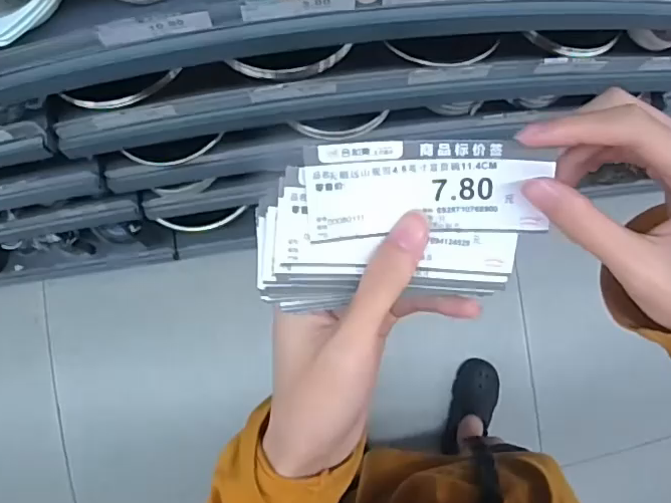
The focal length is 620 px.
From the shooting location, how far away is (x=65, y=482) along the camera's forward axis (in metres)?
1.403

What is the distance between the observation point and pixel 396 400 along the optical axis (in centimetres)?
143.2

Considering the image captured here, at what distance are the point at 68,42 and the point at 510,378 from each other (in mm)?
1312

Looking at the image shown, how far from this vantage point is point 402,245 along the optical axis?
9.63 inches

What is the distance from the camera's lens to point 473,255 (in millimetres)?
259

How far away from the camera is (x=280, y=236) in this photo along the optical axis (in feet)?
0.797

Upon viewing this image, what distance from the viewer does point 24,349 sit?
144.4 centimetres

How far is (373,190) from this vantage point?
24.2cm

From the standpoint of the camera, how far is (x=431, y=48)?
72.0 cm

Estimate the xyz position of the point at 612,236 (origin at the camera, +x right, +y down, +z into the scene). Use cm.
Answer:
(10.9, -0.6, 22.6)

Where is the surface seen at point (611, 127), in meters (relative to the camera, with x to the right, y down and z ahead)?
(0.101, -0.046, 0.208)

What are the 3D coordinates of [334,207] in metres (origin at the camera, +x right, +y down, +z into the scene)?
(0.000, -0.017, 0.243)

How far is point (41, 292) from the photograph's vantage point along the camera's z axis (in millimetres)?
1458
